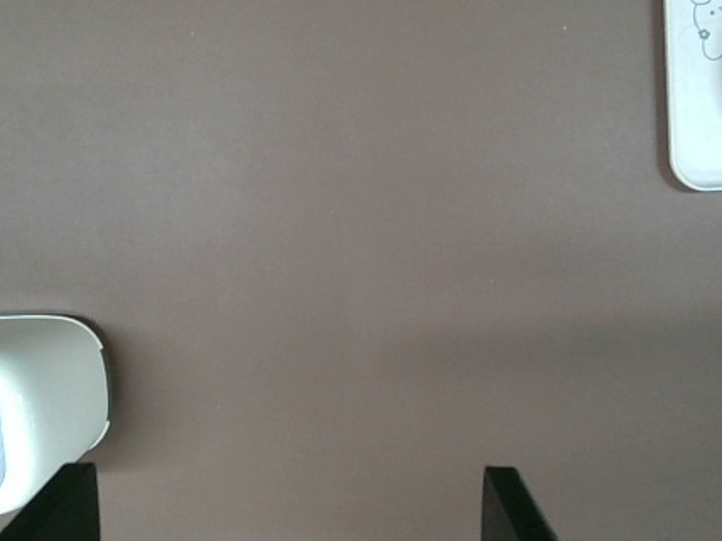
Who's farther from the camera here, the tray near (x=704, y=132) or point (x=19, y=523)?

the tray near (x=704, y=132)

how far is the tray near (x=704, y=132) from point (x=370, y=324) in real life

36.2 centimeters

distance from camera to point (x=145, y=381)?

62.5 centimeters

